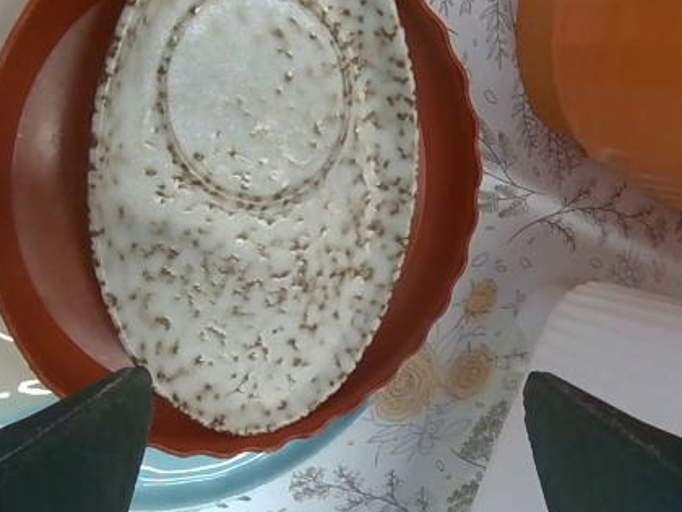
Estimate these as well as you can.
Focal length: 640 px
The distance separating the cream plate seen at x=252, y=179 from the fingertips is 4in.
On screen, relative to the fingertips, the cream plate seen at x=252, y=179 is higher.
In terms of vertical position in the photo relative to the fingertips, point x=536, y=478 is further down.
